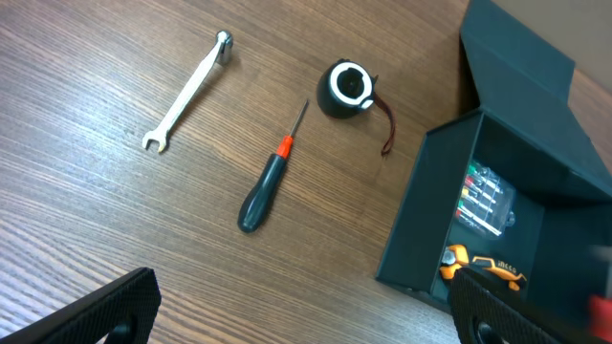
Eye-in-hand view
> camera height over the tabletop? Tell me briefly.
It's 29.6 cm up.
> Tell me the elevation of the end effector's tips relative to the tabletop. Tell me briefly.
I'd estimate 20.0 cm.
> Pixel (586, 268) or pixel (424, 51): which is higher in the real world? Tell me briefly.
It's pixel (586, 268).
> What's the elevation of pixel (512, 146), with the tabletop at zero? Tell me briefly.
It's 6.3 cm up.
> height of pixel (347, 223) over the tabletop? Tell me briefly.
It's 0.0 cm up.
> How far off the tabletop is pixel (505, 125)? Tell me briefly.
It's 8.0 cm up.
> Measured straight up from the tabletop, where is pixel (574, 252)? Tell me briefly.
Its height is 4.8 cm.
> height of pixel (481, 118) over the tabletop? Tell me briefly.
It's 8.0 cm up.
